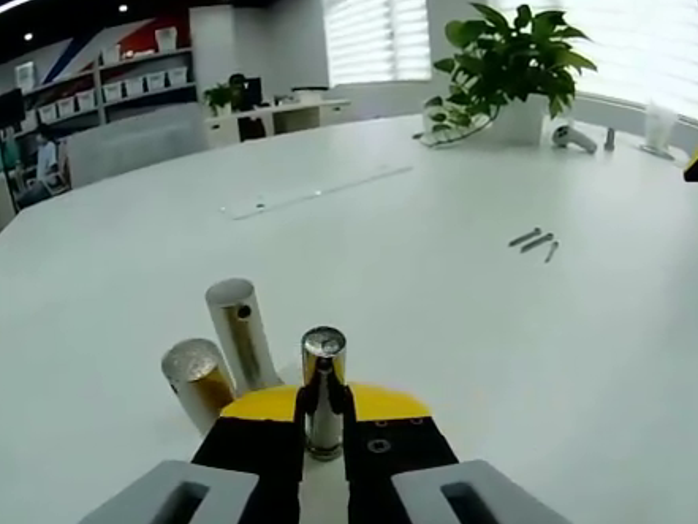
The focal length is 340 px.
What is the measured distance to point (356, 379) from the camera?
6.44 inches

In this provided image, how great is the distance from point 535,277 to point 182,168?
723 millimetres

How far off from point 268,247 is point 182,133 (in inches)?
30.49

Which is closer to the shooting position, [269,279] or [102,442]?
[102,442]

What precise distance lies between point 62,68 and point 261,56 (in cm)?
342.7

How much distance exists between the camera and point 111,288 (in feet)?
0.785

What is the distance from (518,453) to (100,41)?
6053 mm

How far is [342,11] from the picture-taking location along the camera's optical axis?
3224 millimetres

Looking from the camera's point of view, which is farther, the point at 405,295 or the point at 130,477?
the point at 405,295

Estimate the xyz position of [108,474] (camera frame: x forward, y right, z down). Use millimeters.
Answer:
(101, -107, 102)

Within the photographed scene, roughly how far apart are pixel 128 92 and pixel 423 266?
5262mm

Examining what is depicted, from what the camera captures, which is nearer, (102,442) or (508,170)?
(102,442)

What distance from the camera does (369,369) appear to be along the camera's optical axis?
16.9 cm

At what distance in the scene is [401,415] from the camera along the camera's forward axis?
0.281 ft

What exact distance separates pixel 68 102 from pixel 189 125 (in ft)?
15.161

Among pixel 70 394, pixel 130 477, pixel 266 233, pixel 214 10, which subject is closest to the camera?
pixel 130 477

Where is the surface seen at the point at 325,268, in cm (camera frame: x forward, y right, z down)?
(26.2, -1.8, 0.5)

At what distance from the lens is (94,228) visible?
0.376 metres

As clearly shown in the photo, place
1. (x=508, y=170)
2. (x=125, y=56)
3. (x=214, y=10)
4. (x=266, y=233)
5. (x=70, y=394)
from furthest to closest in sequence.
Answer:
(x=214, y=10)
(x=125, y=56)
(x=508, y=170)
(x=266, y=233)
(x=70, y=394)

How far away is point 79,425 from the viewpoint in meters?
0.121

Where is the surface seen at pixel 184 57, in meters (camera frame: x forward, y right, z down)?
(3.956, -2.467, -3.104)

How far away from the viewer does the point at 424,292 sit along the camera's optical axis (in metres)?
0.227

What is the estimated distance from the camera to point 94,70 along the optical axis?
10.366 feet
